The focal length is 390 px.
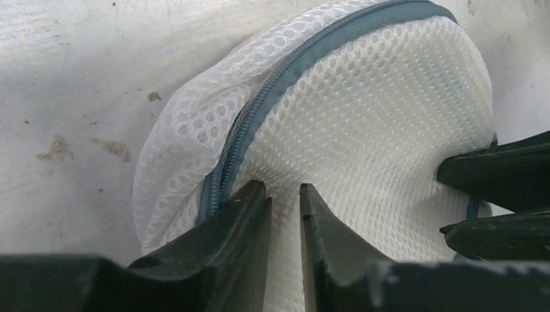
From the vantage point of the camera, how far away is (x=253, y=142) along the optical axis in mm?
121

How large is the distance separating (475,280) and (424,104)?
0.149 meters

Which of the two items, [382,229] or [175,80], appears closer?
[175,80]

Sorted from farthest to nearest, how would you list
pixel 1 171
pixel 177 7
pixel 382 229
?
1. pixel 382 229
2. pixel 177 7
3. pixel 1 171

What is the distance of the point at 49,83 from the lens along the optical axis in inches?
4.40

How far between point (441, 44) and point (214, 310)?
134mm

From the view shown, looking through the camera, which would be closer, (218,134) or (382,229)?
(218,134)

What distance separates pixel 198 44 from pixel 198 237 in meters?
0.073

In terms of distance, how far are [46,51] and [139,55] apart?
0.026m

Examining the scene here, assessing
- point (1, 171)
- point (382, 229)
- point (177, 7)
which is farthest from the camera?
point (382, 229)

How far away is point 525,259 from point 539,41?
232 millimetres

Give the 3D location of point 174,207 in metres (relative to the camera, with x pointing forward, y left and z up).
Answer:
(0.124, 0.031, -0.016)

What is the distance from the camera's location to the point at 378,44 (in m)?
0.134

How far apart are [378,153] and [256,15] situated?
7.9cm

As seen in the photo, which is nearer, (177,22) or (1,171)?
(1,171)

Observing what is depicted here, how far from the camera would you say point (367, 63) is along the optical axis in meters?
0.136

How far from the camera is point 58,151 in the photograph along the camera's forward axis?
11.6 centimetres

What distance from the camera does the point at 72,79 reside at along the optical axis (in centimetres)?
11.5

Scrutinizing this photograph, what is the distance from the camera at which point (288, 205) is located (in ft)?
0.490

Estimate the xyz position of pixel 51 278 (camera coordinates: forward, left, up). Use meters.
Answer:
(0.034, 0.019, -0.010)

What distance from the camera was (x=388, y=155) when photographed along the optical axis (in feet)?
0.580

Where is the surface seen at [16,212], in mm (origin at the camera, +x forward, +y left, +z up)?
(112, 72, -16)

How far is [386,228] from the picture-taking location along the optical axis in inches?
7.41
